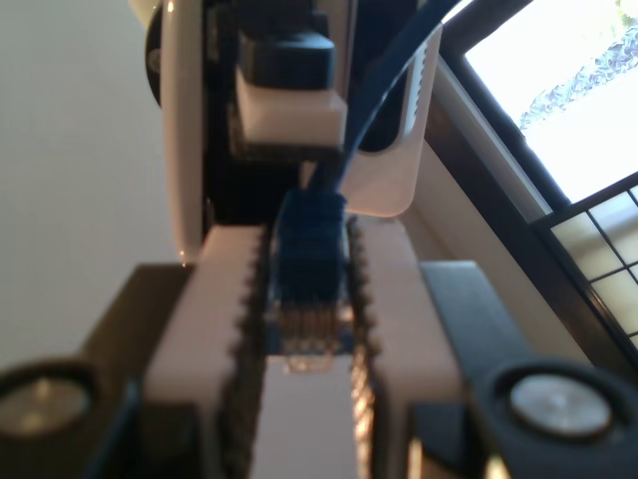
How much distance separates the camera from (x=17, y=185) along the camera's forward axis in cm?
134.4

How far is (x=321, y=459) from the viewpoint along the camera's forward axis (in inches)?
60.60

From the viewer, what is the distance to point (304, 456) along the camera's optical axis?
5.022ft

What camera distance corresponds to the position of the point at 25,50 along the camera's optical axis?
4.543ft

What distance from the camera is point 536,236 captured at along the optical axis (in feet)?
7.98

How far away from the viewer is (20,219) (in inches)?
52.60

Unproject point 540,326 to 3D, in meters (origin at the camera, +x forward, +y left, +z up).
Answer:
(2.424, -0.890, -0.331)

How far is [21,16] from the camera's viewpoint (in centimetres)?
138.5

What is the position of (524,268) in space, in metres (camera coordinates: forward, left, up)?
(2.477, -0.846, -0.104)

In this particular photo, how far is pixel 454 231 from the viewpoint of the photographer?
92.56 inches

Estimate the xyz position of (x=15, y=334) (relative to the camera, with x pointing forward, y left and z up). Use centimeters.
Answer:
(130.2, 64.0, -19.4)

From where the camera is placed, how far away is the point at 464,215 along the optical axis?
92.68 inches
